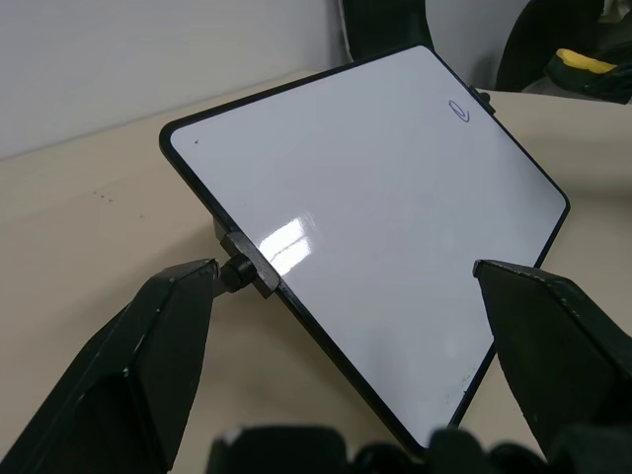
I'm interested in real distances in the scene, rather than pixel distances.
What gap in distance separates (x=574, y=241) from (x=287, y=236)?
0.23 m

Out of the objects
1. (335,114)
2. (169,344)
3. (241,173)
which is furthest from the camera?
(335,114)

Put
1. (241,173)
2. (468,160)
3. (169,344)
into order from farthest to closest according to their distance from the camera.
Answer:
(468,160)
(241,173)
(169,344)

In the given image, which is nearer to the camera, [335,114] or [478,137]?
[335,114]

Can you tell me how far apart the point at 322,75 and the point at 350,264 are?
0.425ft

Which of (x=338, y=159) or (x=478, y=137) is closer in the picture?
(x=338, y=159)

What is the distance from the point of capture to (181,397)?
0.07 meters

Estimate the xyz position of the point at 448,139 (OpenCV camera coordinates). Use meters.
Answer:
(0.098, -0.073, 0.285)

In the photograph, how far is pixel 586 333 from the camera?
0.213ft

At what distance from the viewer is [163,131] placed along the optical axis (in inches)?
6.96

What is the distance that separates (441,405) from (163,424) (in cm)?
14.7

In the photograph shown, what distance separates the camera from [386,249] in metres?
0.21

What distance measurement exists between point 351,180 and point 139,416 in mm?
177

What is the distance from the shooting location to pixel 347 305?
183mm

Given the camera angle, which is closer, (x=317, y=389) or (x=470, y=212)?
(x=317, y=389)

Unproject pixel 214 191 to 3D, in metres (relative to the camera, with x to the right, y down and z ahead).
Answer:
(-0.046, -0.022, 0.176)

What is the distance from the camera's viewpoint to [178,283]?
0.252ft

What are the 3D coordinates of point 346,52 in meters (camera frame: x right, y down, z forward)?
(0.070, -0.427, 0.887)

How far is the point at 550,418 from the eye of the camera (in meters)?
0.07

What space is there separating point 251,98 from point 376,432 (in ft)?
0.60

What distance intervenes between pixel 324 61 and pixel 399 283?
77.2 cm

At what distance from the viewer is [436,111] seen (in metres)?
0.29

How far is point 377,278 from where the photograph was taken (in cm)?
19.8
